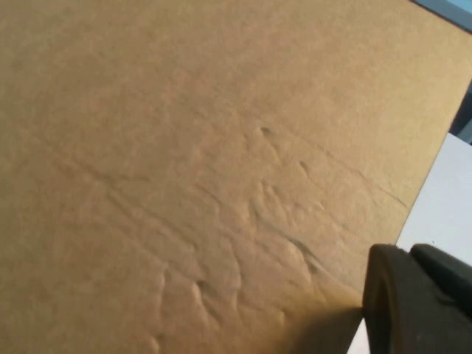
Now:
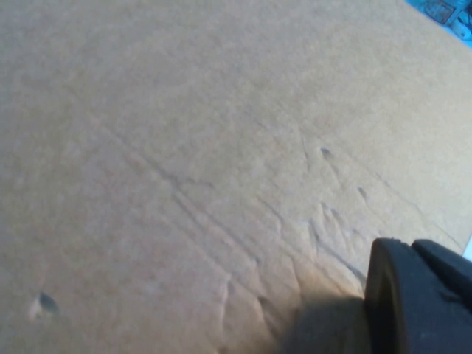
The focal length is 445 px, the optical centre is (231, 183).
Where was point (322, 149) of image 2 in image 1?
[262, 128]
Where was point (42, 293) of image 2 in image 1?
out of view
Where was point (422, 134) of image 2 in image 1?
[367, 100]
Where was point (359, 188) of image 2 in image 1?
[301, 162]
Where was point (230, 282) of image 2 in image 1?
[167, 271]
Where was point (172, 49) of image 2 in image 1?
[103, 51]
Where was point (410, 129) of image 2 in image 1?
[354, 97]
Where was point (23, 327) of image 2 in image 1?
out of view
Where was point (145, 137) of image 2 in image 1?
[77, 141]
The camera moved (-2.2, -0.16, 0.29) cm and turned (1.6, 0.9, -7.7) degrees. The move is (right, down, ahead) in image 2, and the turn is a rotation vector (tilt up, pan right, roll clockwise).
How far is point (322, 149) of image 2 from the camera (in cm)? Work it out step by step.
In image 1: (262, 128)
Lens distortion: small
Without the rotation = (262, 128) rotated by (-1.6, -0.9, 7.7) degrees = (261, 145)
Shift in x = 261 - 322 = -61 px
Pixels from centre = 261 - 231 = 30 px
Depth = (focal length * move right - pixels from centre * move ahead) / shift = (445 * (-2.2) - 30 * 0.29) / (-61) = (-979 - 8.7) / (-61) = -987.7 / (-61) = 16.2 cm
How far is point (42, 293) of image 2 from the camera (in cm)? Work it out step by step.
In image 1: out of view, so can't triangulate
Depth by eye ~ 9.9 cm
